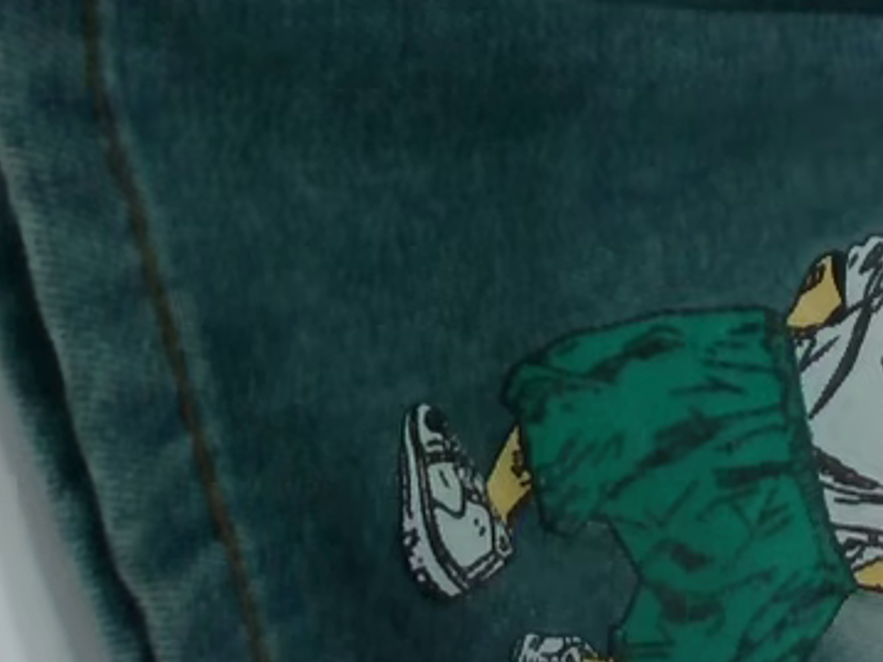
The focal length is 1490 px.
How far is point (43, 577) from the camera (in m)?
0.169
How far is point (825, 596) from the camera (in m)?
0.237
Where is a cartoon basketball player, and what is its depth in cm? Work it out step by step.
Location: (776, 508)
Edge pixels: (687, 314), (830, 619)
Apparent span = √((830 - 687)² + (619 - 314)²) = 337 px
Real span ≈ 5.4 cm
Distance = focal length · real span / apparent span = 1490 · 5.4 / 337 = 23.9 cm
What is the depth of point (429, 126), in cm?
20.3
